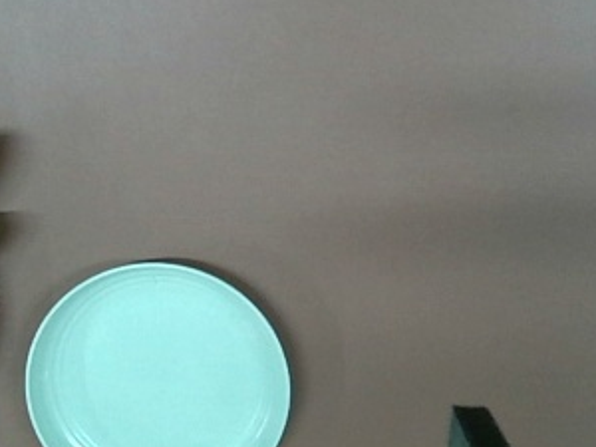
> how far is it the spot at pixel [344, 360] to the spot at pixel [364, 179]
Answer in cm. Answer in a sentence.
The Euclidean distance from the spot at pixel [344, 360] to the spot at pixel [364, 179] measures 14.3 centimetres.
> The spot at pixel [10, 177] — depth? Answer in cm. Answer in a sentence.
The image puts the spot at pixel [10, 177] at a depth of 56.8 centimetres.
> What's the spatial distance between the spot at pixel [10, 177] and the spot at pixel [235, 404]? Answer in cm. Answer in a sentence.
Taking depth into account, the spot at pixel [10, 177] and the spot at pixel [235, 404] are 24.3 centimetres apart.
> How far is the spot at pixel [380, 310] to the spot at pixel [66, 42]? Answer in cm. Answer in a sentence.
The distance separating the spot at pixel [380, 310] and the spot at pixel [66, 42] is roughly 30.8 centimetres.
